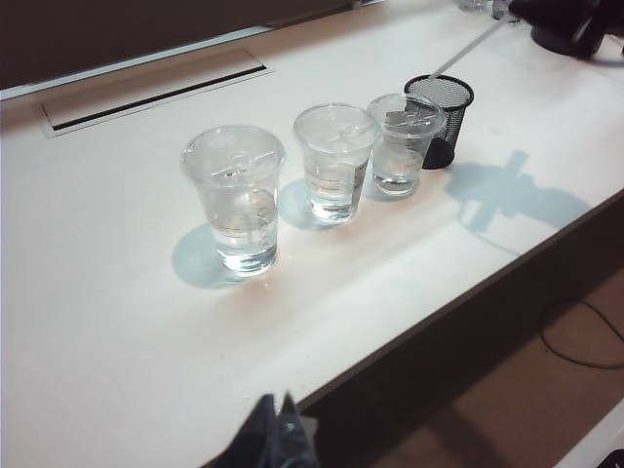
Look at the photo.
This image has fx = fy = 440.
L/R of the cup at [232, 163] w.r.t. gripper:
left
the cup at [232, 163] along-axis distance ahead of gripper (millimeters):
321
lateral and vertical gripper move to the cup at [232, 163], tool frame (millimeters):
74 left, then 59 down
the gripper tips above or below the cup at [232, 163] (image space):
below
